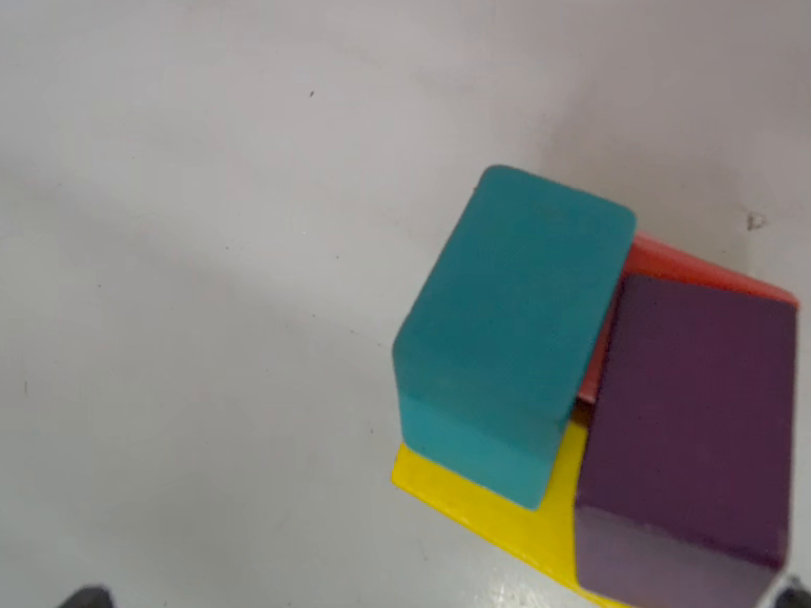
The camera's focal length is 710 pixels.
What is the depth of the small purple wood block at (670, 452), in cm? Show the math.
True size: about 3.0 cm
Opposite edges: (589, 437), (791, 475)
Apparent size = sqrt((791 - 589)^2 + (475 - 437)^2) = 206 px
Distance from the camera = focal length * true size / apparent size = 710 * 3.0 / 206 = 10.3 cm
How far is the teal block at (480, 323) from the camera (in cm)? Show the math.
True size: about 3.0 cm
Opposite edges: (416, 301), (588, 361)
Apparent size = sqrt((588 - 416)^2 + (361 - 301)^2) = 182 px
Distance from the camera = focal length * true size / apparent size = 710 * 3.0 / 182 = 11.7 cm
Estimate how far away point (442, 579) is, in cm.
21.3
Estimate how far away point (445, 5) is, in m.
0.202
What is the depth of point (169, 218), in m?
0.241
